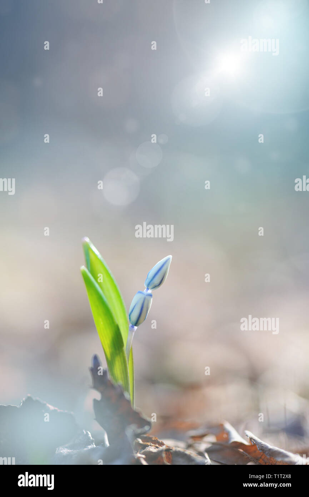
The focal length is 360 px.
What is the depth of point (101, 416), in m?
0.104
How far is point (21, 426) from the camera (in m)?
0.121
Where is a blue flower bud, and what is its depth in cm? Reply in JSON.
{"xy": [140, 308], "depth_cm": 11.6}
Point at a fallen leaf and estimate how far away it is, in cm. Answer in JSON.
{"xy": [114, 406], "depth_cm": 10.5}
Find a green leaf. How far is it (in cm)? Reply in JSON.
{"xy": [110, 297], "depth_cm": 12.9}
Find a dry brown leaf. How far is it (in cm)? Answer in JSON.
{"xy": [239, 447], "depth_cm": 12.0}
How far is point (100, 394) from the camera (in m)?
0.104
